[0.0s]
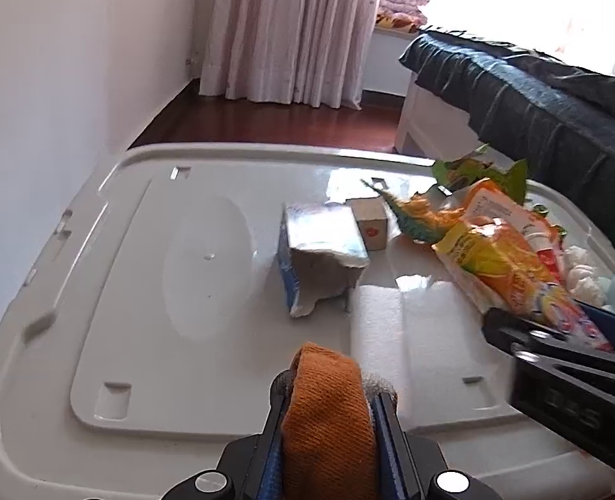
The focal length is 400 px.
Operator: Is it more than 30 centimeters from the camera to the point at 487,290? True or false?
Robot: false
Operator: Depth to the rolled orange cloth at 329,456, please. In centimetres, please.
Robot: 8.9
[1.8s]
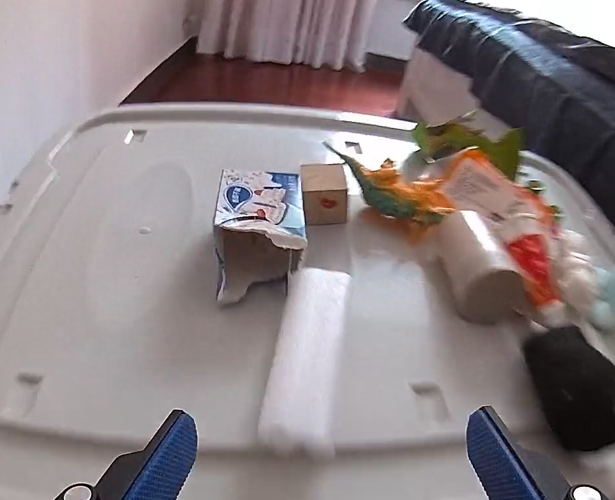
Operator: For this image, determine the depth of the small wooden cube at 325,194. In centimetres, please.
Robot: 29.2
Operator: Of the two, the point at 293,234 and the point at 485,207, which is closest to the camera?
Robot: point at 293,234
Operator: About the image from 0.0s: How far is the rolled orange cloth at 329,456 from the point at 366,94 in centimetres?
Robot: 218.4
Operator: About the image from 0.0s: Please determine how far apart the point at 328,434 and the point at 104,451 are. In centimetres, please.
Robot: 14.7
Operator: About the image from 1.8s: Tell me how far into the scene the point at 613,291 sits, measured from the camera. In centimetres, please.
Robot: 27.0
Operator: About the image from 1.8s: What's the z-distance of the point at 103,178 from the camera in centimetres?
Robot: 31.7
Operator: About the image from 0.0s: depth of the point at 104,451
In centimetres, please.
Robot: 17.0
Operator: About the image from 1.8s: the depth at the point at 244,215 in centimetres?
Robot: 22.8
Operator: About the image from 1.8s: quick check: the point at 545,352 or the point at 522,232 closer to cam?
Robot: point at 545,352
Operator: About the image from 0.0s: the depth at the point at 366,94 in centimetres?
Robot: 205.5
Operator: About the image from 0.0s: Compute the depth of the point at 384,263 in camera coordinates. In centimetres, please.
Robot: 33.5
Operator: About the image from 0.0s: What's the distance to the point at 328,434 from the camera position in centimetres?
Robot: 9.3
